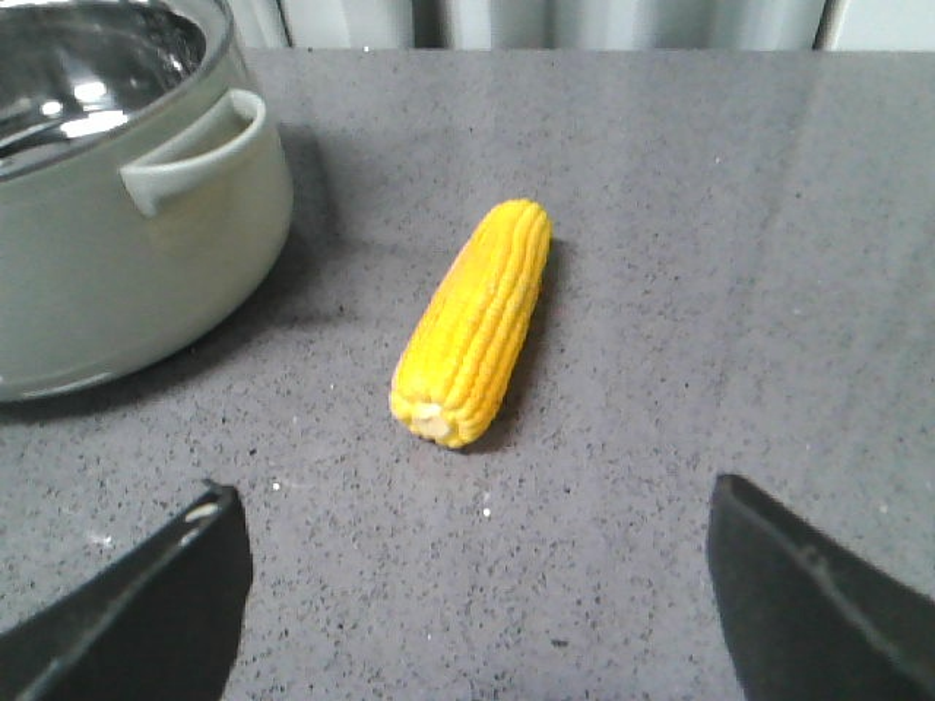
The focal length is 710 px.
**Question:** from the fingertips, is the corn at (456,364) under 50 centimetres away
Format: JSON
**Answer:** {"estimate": true}

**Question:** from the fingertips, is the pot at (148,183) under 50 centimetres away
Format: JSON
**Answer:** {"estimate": true}

